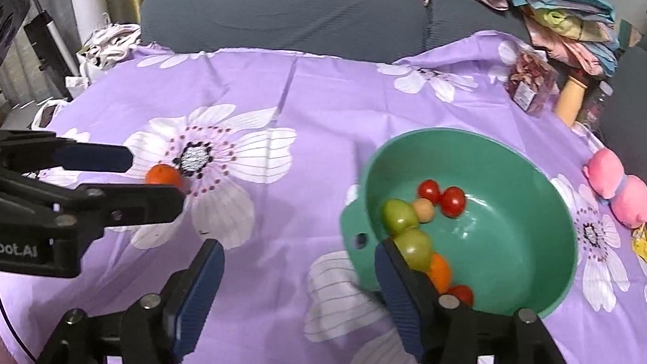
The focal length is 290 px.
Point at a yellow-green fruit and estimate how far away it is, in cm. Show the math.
Position in the image: (398, 215)
Endpoints: (382, 222), (413, 208)
Apparent size = sqrt((413 - 382)^2 + (222 - 208)^2) = 34 px
Real size: about 3.1 cm
Distance = focal length * real size / apparent size = 290 * 3.1 / 34 = 26.4 cm
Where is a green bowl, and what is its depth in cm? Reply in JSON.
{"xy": [510, 246], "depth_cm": 23.0}
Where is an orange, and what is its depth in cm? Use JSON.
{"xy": [440, 274], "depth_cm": 18.8}
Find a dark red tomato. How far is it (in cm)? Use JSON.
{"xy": [453, 202], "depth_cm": 25.9}
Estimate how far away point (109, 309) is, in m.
0.181
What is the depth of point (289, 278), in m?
0.218
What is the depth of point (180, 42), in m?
0.647
